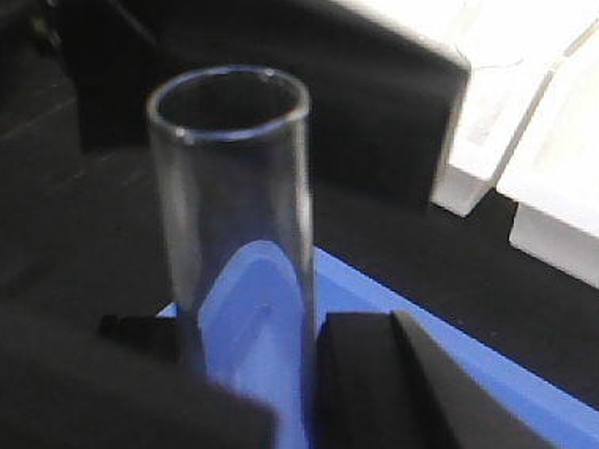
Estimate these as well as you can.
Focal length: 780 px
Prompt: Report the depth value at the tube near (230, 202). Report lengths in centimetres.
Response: About 9.7cm.

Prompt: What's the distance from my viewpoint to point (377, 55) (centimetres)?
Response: Approximately 11.0cm.

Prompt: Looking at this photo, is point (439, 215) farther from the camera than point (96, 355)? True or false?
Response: True.

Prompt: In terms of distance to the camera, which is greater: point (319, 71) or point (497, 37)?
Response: Point (497, 37) is deeper.

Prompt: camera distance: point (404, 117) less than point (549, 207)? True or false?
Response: True.

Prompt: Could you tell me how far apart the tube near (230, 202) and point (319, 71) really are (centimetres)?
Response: 2.5cm

